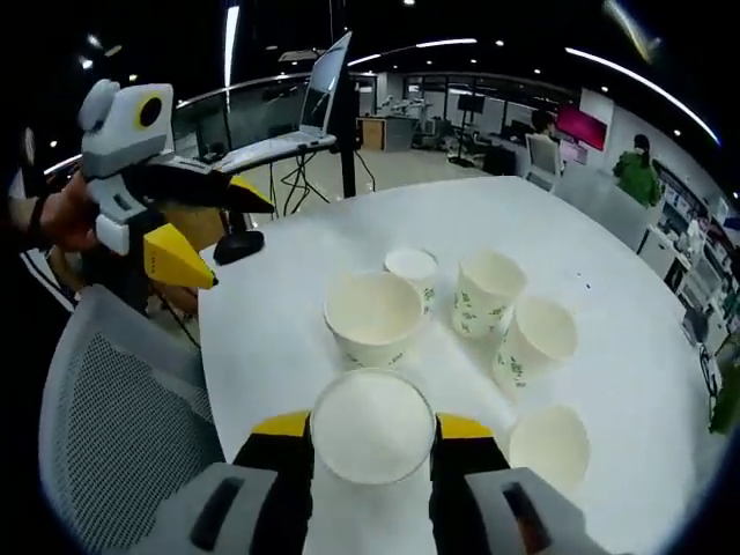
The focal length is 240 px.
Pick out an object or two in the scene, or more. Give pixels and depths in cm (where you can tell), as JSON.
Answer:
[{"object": "wide cup", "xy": [372, 318], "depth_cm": 17.7}, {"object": "stand", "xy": [266, 149], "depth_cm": 42.1}, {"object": "grey mesh chair", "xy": [117, 428]}]

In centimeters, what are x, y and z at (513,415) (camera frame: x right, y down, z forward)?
(14.7, 12.3, 19.6)

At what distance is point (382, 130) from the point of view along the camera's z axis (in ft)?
12.199

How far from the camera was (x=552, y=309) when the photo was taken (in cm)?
18.4

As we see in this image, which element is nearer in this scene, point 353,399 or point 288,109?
point 353,399

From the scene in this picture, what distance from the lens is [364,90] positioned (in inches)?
159.71

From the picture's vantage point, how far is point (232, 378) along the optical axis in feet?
0.734

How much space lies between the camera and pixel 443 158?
12.547 ft

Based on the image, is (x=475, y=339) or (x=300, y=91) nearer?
(x=475, y=339)

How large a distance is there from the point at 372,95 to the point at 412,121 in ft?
4.758

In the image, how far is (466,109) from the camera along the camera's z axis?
115.33 inches

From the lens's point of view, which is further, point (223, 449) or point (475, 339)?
point (475, 339)

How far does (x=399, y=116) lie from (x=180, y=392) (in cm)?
546.9

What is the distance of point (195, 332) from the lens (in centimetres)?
114.6

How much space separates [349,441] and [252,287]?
12.01 inches

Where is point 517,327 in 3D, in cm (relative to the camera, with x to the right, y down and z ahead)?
(12.1, 2.7, 17.4)

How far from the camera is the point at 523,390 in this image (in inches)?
8.31

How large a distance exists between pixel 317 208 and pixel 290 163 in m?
3.646
